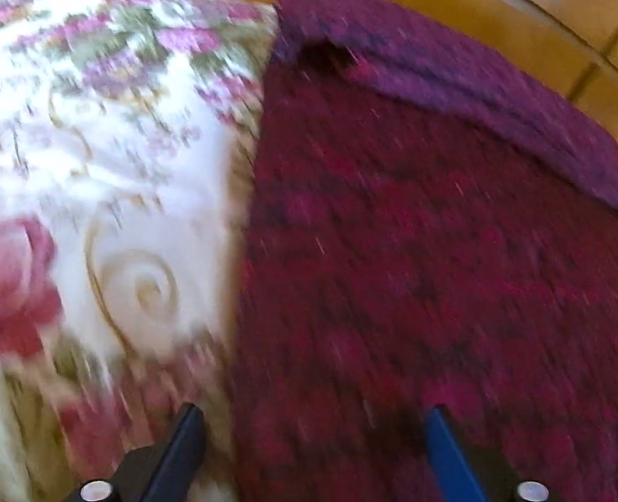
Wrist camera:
How far is the spot at (535,253) away from the spot at (320,115)? Use cm. Answer in JSON.
=> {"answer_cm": 15.6}
Is it the case that the spot at (64,437) lies farther from the camera than the spot at (320,115)? Answer in JSON.
=> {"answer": false}
Judging from the image, how far is the spot at (30,186) from the spot at (64,437)? Use cm. Answer in JSON.
=> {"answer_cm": 12.4}
